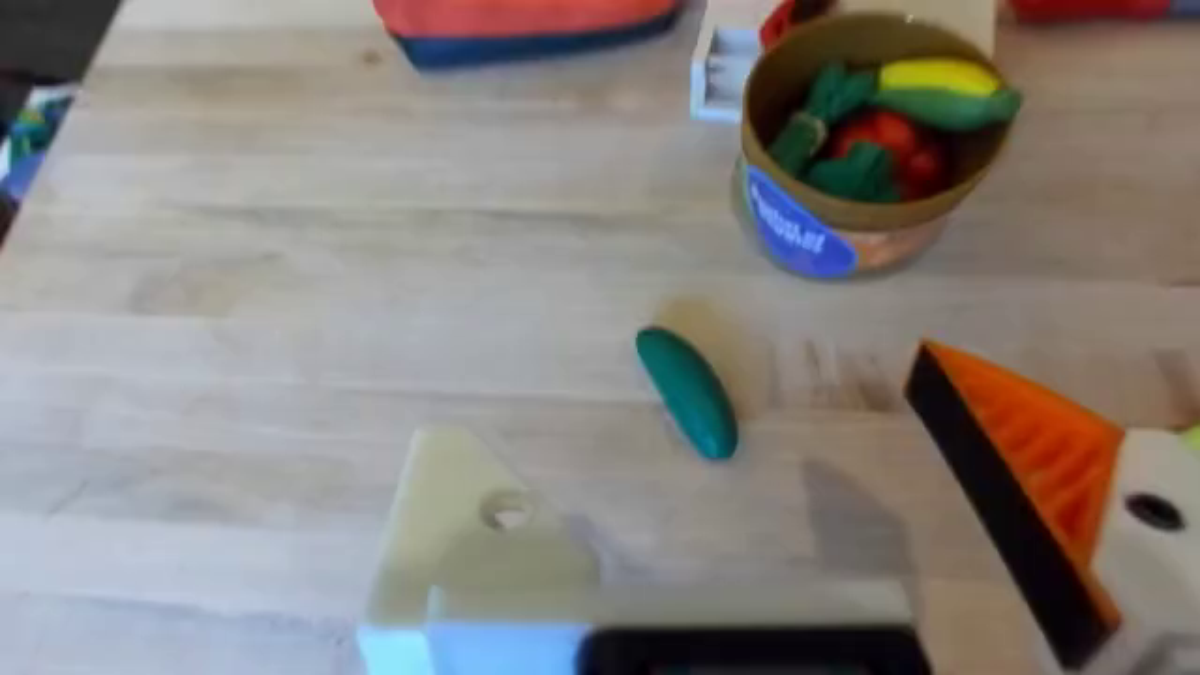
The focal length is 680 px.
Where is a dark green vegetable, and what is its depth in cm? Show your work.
Pixel: (685, 390)
Opposite edges: (653, 325), (730, 454)
Size in pixels = √((730 − 653)² + (454 − 325)²) = 150 px
Actual size ≈ 8.9 cm
Depth = focal length × actual size / size in pixels = 680 × 8.9 / 150 = 40.3 cm
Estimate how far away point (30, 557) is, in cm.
41.6
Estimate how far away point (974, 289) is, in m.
0.422
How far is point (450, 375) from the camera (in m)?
0.434
